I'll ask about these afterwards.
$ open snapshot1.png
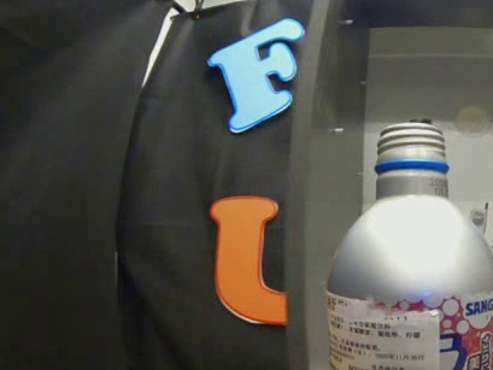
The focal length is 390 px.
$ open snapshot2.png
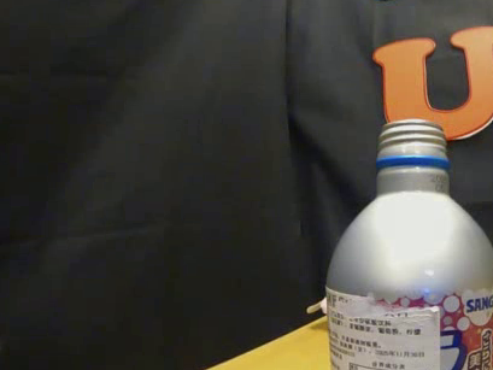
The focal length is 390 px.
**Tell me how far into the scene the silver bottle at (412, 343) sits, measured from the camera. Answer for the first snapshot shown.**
Its depth is about 0.088 meters.

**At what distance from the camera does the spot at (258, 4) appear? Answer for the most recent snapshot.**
Looks like 0.949 meters.

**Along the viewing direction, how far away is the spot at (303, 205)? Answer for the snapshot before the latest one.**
The camera is 0.269 meters from the spot at (303, 205).

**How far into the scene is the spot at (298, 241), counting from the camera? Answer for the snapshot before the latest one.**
Maybe 0.263 meters.

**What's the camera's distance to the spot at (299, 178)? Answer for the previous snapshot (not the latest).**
The depth is 0.277 meters.

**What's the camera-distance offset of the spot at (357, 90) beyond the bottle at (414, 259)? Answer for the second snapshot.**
0.742 meters behind.

